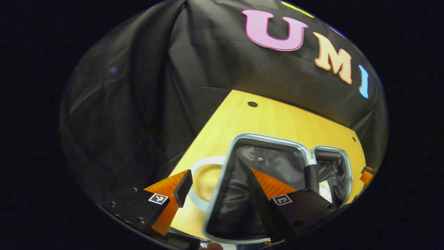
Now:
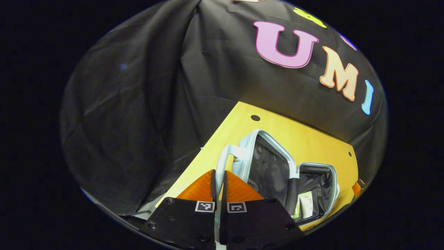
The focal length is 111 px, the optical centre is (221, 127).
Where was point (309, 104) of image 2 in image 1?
[308, 88]
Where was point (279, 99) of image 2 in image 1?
[275, 84]
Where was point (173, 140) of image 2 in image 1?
[165, 138]
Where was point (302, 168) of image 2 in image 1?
[316, 153]
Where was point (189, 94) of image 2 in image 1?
[179, 86]
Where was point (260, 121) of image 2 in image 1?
[258, 107]
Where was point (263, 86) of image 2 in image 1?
[257, 71]
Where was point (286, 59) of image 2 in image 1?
[279, 42]
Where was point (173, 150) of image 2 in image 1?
[167, 149]
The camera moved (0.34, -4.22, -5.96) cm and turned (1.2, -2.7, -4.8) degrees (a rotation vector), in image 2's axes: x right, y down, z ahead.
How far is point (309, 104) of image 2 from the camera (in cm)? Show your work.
Same point in image 1: (308, 88)
Lens distortion: too large to triangulate
Depth ~ 46.4 cm
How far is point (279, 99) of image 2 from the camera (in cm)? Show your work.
Same point in image 1: (275, 84)
Lens distortion: too large to triangulate
Depth ~ 54.7 cm
